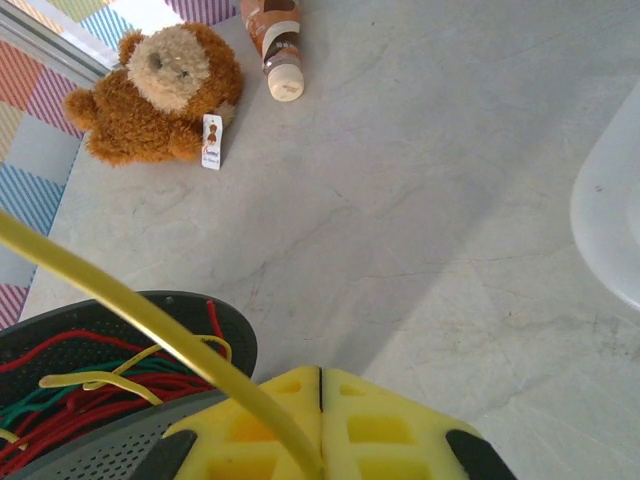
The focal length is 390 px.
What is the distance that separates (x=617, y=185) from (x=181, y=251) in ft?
1.20

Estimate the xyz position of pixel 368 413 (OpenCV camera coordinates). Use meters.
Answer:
(0.010, 0.031, 0.071)

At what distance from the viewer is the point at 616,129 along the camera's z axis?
12.7 centimetres

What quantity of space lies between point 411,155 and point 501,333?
0.14 meters

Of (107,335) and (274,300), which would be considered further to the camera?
(274,300)

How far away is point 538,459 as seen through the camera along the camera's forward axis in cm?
19.6

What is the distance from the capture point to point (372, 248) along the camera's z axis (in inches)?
11.17

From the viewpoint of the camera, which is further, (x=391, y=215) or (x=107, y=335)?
(x=391, y=215)

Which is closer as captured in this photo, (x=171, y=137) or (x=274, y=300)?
(x=274, y=300)

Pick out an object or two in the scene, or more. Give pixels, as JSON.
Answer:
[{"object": "spool", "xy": [90, 360]}, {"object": "taut yellow cable", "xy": [150, 310]}]

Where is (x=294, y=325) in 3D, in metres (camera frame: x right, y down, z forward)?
(-0.016, 0.064, 0.301)

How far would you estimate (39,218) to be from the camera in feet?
2.06

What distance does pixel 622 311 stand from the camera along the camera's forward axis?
0.20 m

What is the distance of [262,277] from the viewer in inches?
13.13

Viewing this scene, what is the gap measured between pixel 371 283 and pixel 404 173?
0.08 m

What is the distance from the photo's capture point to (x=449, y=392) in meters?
0.23

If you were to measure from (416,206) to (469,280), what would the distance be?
6.4 cm

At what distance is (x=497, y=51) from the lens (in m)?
0.28
